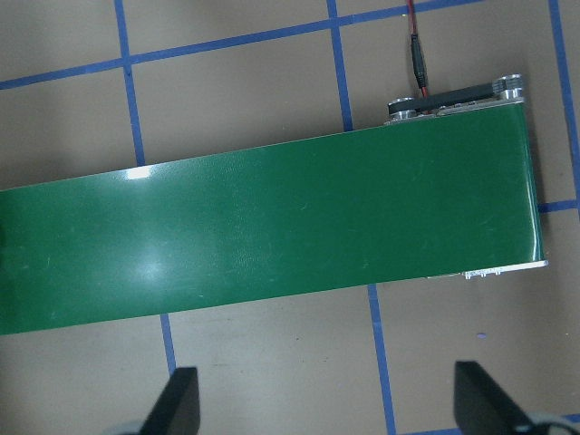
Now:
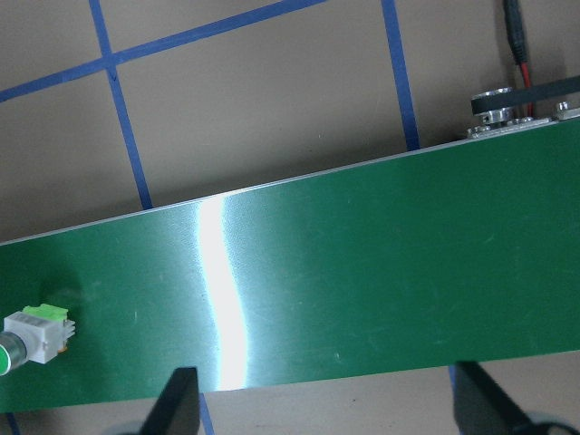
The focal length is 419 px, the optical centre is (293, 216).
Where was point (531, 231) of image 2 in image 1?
[423, 188]
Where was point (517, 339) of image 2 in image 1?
[414, 265]
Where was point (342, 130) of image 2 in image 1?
[299, 125]
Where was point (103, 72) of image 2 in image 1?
[121, 68]
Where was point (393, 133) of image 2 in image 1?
[336, 128]
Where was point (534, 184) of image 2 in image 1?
[424, 156]
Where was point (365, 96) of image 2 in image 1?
[317, 102]
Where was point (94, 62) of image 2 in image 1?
[114, 60]
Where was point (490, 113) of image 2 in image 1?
[400, 113]
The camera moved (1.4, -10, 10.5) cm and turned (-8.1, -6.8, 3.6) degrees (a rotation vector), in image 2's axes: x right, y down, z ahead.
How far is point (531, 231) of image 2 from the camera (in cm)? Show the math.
In image 1: (423, 188)
Lens distortion: small
Without the rotation = (423, 188) rotated by (8.1, 6.8, -3.6) degrees = (479, 114)
Disparity in y = 114 - 231 = -117 px
Pixels from centre = 114 - 216 = -102 px
Depth = (focal length × move down - pixels from centre × move ahead) / disparity = (419 × (-10) - (-102) × 10.5) / (-117) = (-4190 - (-1071)) / (-117) = -3119 / (-117) = 26.7 cm
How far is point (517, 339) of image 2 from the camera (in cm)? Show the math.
In image 1: (414, 265)
Lens distortion: small
Without the rotation = (414, 265) rotated by (8.1, 6.8, -3.6) degrees = (470, 197)
Disparity in y = 197 - 339 = -142 px
Pixels from centre = 197 - 216 = -19 px
Depth = (focal length × move down - pixels from centre × move ahead) / disparity = (419 × (-10) - (-19) × 10.5) / (-142) = (-4190 - (-199.5)) / (-142) = -3990.5 / (-142) = 28.1 cm
